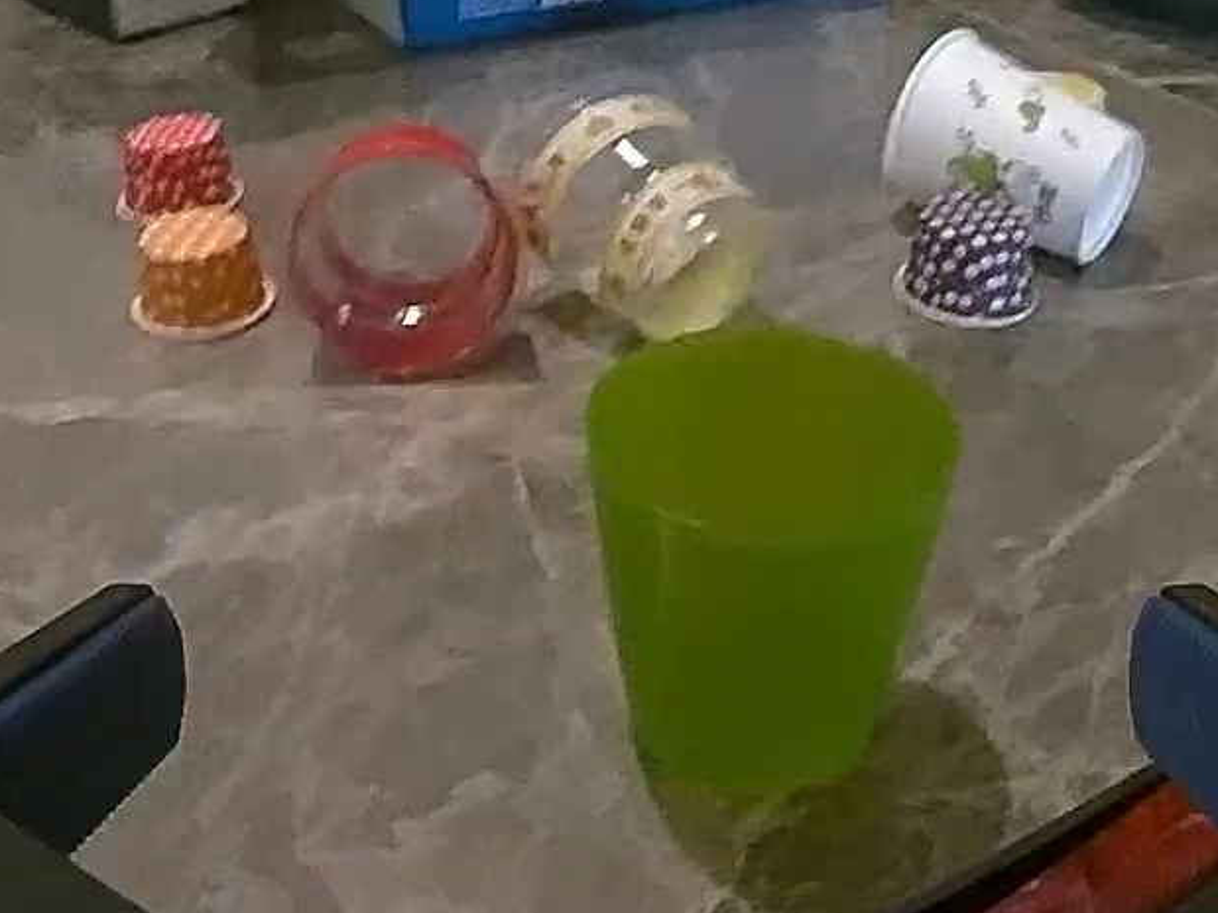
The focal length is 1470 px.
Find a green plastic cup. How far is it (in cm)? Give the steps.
Pixel: (768, 479)
Edge pixels: (678, 777), (800, 331)
Apparent size = sqrt((800 - 678)^2 + (777 - 331)^2) = 462 px
Real size: about 9.7 cm
Depth = focal length * real size / apparent size = 1470 * 9.7 / 462 = 30.9 cm
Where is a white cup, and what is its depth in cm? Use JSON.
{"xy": [1073, 168], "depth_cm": 48.9}
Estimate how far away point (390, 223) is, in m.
0.44
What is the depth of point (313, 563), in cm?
36.0
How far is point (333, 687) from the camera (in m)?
0.32
